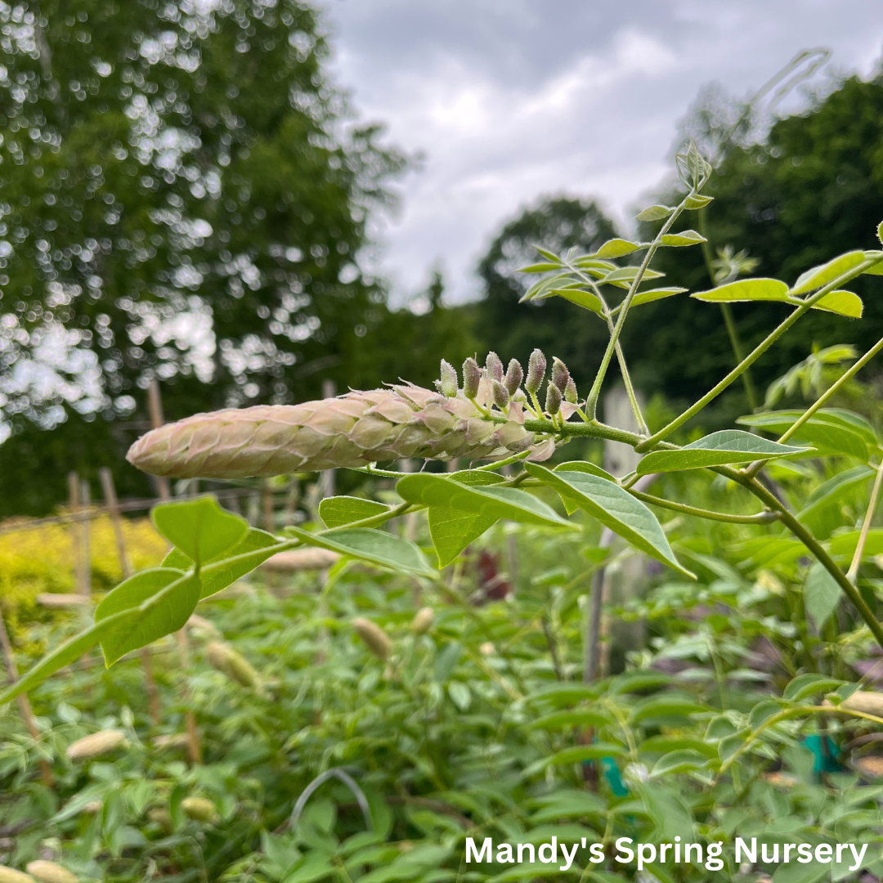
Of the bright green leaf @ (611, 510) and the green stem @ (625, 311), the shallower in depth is the bright green leaf.
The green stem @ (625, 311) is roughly 2 mm across.
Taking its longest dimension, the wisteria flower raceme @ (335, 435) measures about 103 mm.
